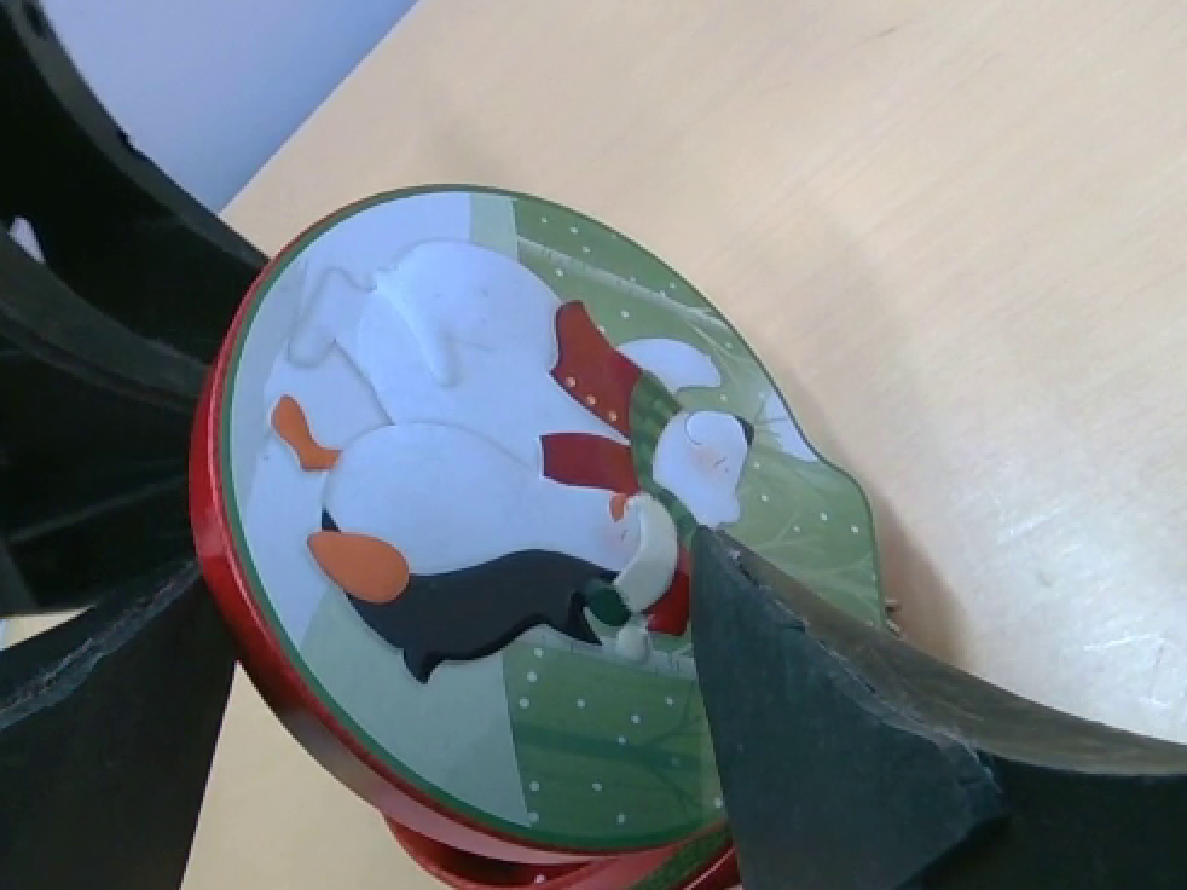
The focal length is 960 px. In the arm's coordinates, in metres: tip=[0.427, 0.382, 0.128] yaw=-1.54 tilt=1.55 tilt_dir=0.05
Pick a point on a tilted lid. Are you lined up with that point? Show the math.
Tilted lid: at (494, 451)
Spot straight below the gripper: (464, 556)
Offset right in the picture ≈ 0.013 m
Offset up in the picture ≈ 0.009 m
Picture right, in the arm's axes = (cos(yaw), sin(yaw)) = (cos(-1.54), sin(-1.54)) = (0.031, -1.000)
Picture up, in the arm's axes = (-sin(yaw), cos(yaw)) = (1.000, 0.031)
Move = offset right × picture right + offset up × picture up = 0.013 × (0.031, -1.000) + 0.009 × (1.000, 0.031) = (0.009, -0.013) m
Goal = tip + move = (0.427, 0.382) + (0.009, -0.013) = (0.436, 0.369) m
Distance to move = √(0.009² + (-0.013)²) = 0.016 m
Lined up (within 0.02 m)? 0.016 < 0.02, so yes
